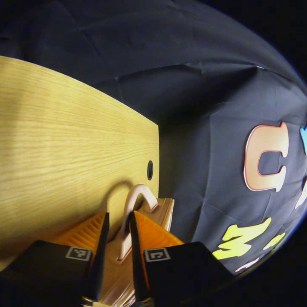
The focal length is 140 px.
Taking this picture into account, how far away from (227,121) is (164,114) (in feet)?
0.721

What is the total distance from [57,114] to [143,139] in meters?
0.207

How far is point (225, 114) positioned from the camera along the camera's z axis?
1.286 feet

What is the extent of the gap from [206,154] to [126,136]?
314mm

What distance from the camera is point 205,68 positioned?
338 mm

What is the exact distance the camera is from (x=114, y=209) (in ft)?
0.511

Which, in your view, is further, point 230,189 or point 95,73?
point 230,189

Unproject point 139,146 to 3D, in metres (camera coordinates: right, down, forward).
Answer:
(-0.025, -0.015, 0.249)

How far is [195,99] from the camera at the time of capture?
1.322 feet

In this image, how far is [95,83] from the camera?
0.383 m

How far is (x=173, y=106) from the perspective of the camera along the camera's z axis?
0.423 m

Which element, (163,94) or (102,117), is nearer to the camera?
(102,117)

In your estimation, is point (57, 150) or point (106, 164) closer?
point (57, 150)

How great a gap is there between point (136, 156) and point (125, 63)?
326 millimetres

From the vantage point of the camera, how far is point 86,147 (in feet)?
0.345

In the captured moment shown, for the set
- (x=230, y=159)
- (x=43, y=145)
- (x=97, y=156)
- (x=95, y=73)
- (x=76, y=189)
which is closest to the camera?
(x=43, y=145)

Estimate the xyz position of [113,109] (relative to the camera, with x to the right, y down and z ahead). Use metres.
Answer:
(-0.046, -0.060, 0.148)

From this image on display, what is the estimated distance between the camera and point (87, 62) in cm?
27.7

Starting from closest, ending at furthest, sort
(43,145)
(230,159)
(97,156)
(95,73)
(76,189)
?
(43,145) < (76,189) < (97,156) < (95,73) < (230,159)

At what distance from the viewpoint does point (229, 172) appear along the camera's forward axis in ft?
1.341

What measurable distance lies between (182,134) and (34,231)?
1.437ft

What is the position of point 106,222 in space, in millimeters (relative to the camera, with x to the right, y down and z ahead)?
(-39, 71, 100)

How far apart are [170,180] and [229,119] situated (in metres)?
0.310
